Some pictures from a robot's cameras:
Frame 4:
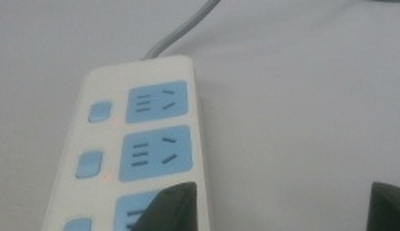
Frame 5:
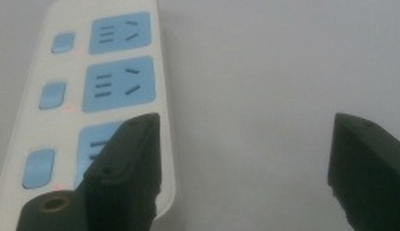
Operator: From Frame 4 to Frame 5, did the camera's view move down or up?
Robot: down
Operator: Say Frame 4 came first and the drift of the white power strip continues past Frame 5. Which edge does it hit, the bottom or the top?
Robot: the top
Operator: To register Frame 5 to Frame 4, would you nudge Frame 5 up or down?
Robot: down
